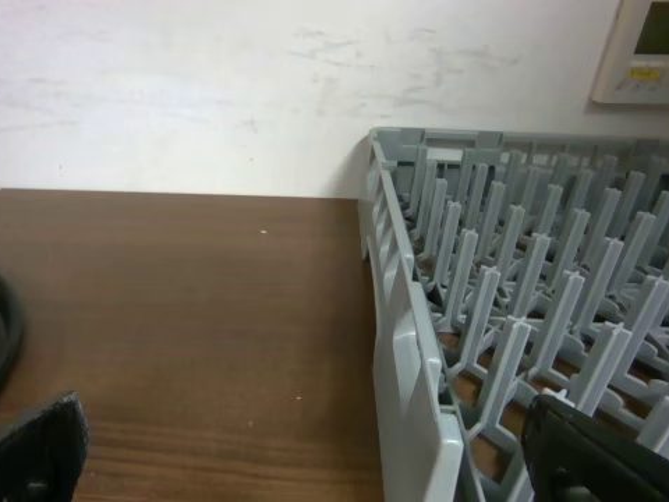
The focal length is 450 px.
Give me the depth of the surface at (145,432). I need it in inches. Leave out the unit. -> 11.0
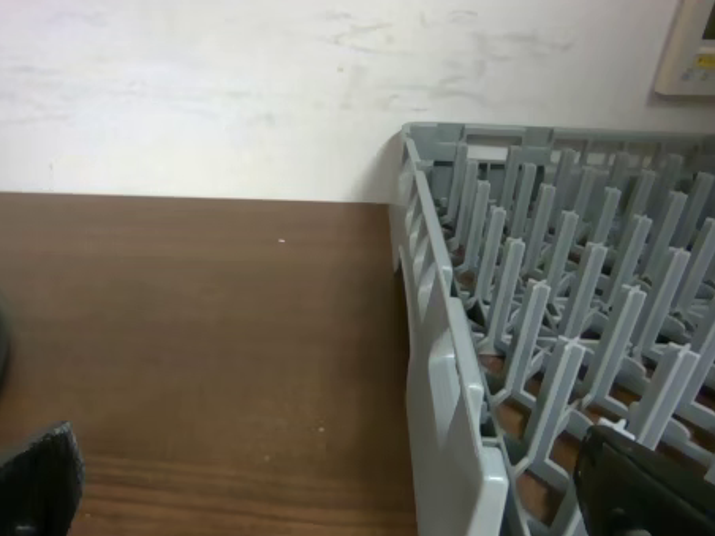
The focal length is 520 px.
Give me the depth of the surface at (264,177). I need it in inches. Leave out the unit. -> 24.1
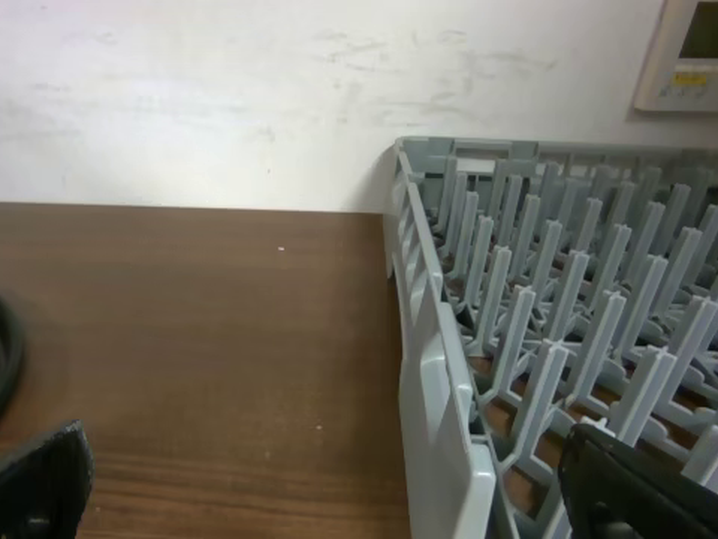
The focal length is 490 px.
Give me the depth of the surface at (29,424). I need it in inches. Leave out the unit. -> 11.7
